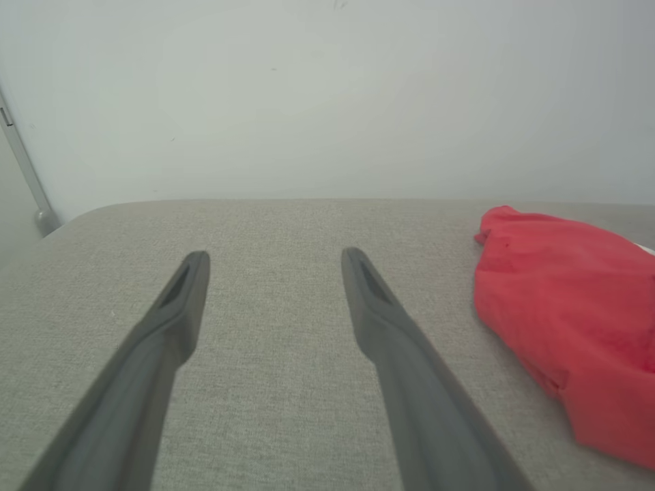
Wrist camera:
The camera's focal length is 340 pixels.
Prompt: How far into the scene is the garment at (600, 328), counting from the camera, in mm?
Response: approx. 204 millimeters

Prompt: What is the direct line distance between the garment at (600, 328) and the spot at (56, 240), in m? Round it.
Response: approx. 0.54 meters

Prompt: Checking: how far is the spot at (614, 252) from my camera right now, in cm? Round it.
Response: approx. 25 centimeters

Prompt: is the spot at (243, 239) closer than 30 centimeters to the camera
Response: no

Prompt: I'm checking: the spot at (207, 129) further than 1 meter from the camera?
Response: no

